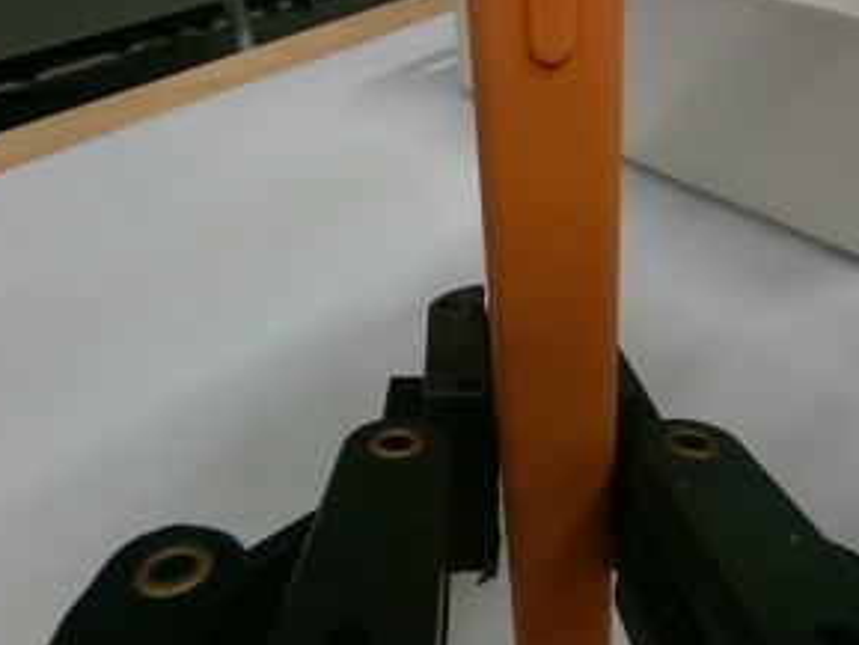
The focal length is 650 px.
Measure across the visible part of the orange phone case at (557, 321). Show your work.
Physical span ≈ 1.4 cm
Opposite edges: (491, 321), (616, 321)
Apparent span = 616 − 491 = 125 px
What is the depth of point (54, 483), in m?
0.206
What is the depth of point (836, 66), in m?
0.238
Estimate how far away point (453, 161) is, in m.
0.341
